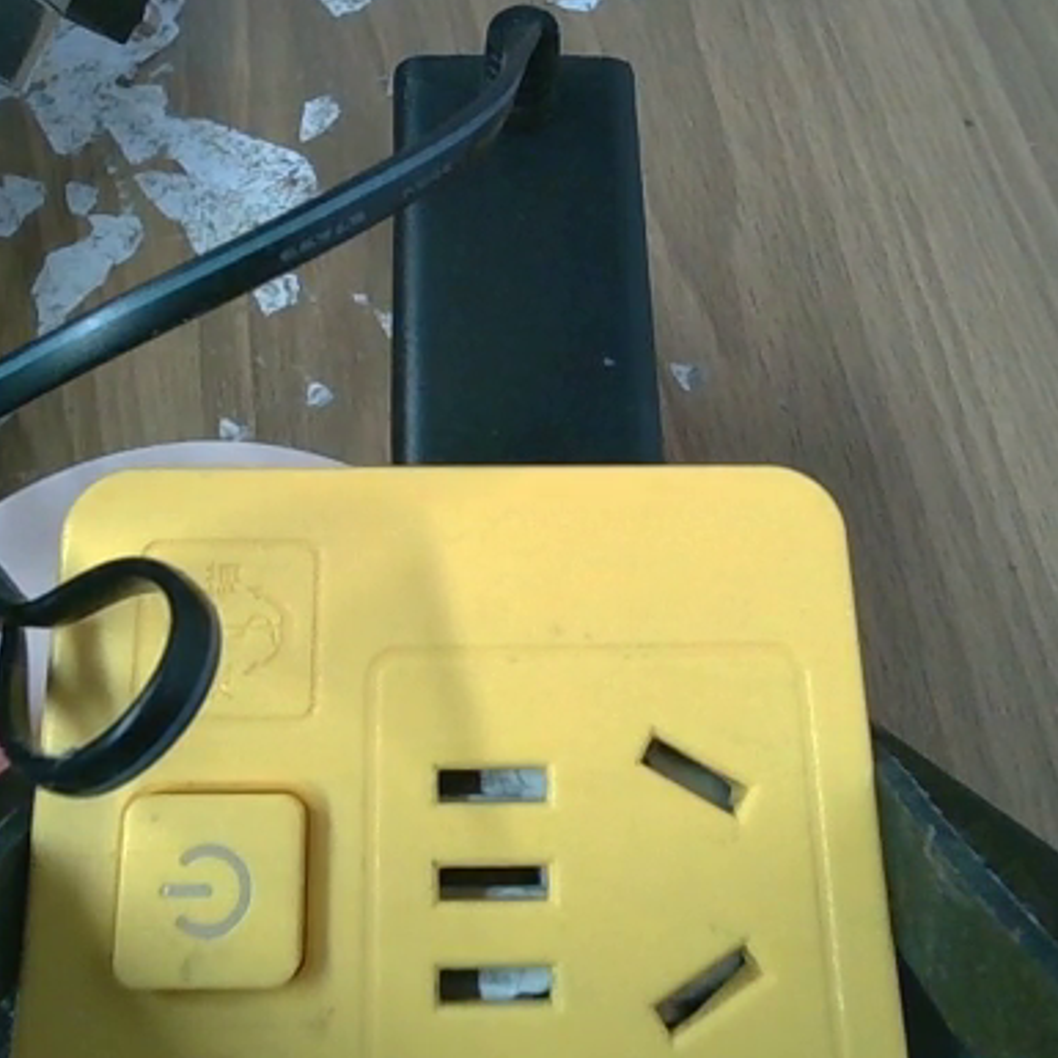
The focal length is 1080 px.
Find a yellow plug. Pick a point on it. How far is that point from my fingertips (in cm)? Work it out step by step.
Where the fingertips would meet: at (457, 791), depth ≈ 9.6 cm
Yellow plug: at (512, 801), depth ≈ 7.3 cm
Forward = object depth − fingertip depth = 7.3 − 9.6 = -2.3 cm
Right of the fingertips ≈ 0.4 cm
Down from the fingertips ≈ -0.7 cm
Straight-line distance = √(forward² + right² + down²) = √((-2.3)² + 0.4² + (-0.7)²) = 2.4 cm
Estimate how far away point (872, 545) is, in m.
0.17
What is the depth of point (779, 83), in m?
0.20
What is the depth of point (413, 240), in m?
0.10
